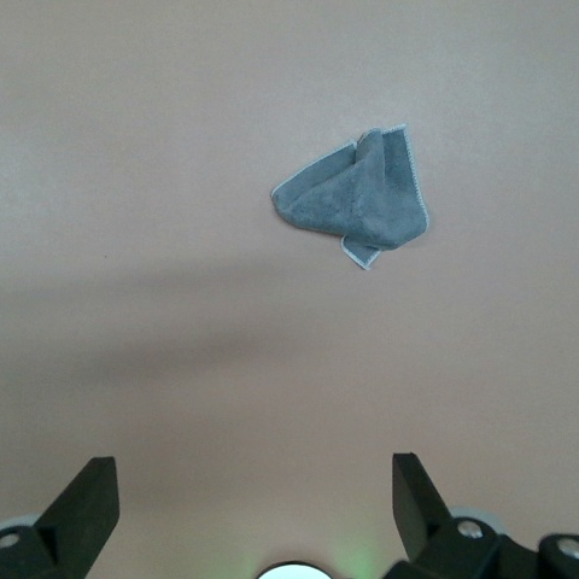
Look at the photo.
Question: Along the approach axis only, how far from the fingertips to the towel at pixel (x=356, y=193)?
Answer: 15.1 inches

Question: Should the hand be moved left or right to match up with the towel at pixel (x=356, y=193)?
Answer: right

